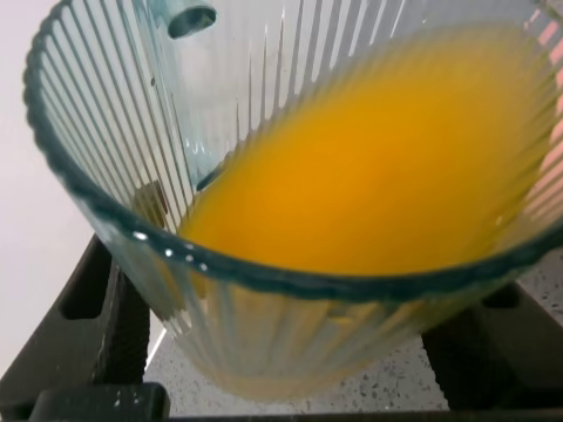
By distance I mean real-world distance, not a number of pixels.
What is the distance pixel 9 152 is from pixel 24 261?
91 millimetres

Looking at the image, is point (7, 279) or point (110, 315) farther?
point (7, 279)

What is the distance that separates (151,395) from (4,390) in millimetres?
24

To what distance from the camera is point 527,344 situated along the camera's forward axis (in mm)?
72

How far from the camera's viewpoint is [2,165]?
26.7 centimetres

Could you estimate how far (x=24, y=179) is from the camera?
27.7 centimetres

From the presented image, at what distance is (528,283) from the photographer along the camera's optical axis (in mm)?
182

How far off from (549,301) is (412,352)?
66 millimetres

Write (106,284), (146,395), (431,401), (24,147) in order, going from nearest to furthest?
(146,395) → (106,284) → (431,401) → (24,147)

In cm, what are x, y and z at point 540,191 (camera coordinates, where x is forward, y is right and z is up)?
(7.1, 4.6, 0.3)

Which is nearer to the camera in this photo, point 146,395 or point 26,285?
point 146,395

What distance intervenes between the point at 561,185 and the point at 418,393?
16.5 cm

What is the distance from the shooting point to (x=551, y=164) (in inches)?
2.84

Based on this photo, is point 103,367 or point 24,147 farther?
point 24,147

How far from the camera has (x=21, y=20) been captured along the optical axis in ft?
0.807

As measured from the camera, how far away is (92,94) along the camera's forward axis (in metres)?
0.077

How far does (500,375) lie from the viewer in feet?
0.229

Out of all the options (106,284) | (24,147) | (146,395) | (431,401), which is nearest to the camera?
(146,395)

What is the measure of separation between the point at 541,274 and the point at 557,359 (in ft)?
0.423

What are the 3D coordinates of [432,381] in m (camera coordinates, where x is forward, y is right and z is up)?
(0.196, 0.075, -0.085)

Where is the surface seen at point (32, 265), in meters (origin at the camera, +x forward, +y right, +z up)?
(0.298, -0.209, -0.046)

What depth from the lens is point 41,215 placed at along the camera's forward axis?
291 millimetres
